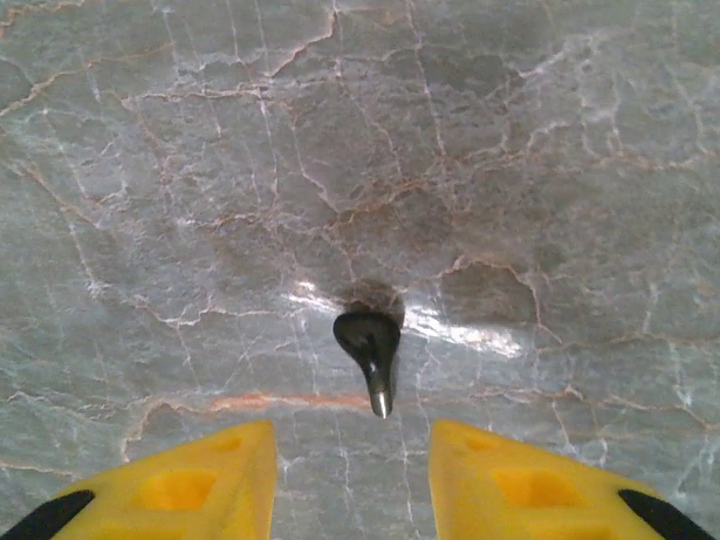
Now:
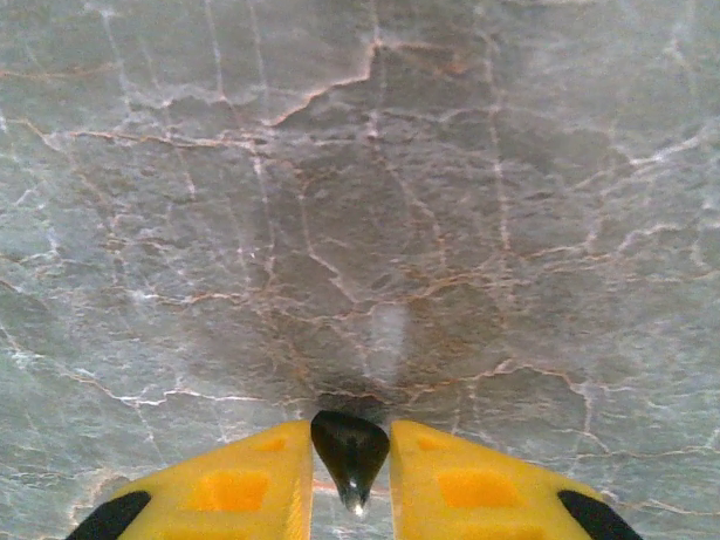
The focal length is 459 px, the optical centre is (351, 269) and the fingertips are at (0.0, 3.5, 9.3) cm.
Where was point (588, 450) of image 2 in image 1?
[544, 343]
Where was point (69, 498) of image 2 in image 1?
[123, 430]
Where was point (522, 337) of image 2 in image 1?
[469, 233]
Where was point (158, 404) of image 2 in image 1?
[194, 324]
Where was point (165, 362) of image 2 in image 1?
[200, 282]
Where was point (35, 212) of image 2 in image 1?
[113, 160]
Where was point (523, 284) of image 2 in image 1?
[462, 183]
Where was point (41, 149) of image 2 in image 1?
[120, 110]
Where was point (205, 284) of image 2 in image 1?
[228, 207]
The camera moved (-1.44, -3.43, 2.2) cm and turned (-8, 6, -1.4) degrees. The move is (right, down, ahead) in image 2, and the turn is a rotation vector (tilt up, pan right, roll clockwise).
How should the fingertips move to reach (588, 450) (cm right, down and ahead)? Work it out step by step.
In image 1: (544, 343)
Lens distortion: small
With the camera's turn undone = (544, 343) rotated by (8, -6, 1.4) degrees = (487, 281)
Disparity in y = 281 - 450 = -169 px
Pixels from centre = 281 - 269 = 12 px
Depth = (focal length · move down - pixels from centre · move ahead) / disparity = (459 · (-3.43) - 12 · 2.2) / (-169) = (-1574.37 - 26.4) / (-169) = -1600.77 / (-169) = 9.5 cm
Right of the camera = (x - centre x) · depth / focal length = (588 - 351) · 9.5 / 459 = 4.9 cm
Down from the camera = (y - centre y) · depth / focal length = (450 - 269) · 9.5 / 459 = 3.7 cm
From the fingertips = (right, down, depth) - fingertips = (4.9, 3.7, 9.5) - (0.0, 3.5, 9.3) = (4.9, 0.2, 0.2) cm
If I closed now, would that point be between the fingertips? maybe
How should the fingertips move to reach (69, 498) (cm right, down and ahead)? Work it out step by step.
In image 1: (123, 430)
Lens distortion: small
With the camera's turn undone = (123, 430) rotated by (8, -6, 1.4) degrees = (67, 362)
Disparity in y = 362 - 498 = -136 px
Pixels from centre = 362 - 269 = 93 px
Depth = (focal length · move down - pixels from centre · move ahead) / disparity = (459 · (-3.43) - 93 · 2.2) / (-136) = (-1574.37 - 204.6) / (-136) = -1778.97 / (-136) = 13.1 cm
Right of the camera = (x - centre x) · depth / focal length = (69 - 351) · 13.1 / 459 = -8.0 cm
Down from the camera = (y - centre y) · depth / focal length = (498 - 269) · 13.1 / 459 = 6.5 cm
From the fingertips = (right, down, depth) - fingertips = (-8.0, 6.5, 13.1) - (0.0, 3.5, 9.3) = (-8.0, 3.0, 3.8) cm
If I closed now, would that point be between the fingertips? no
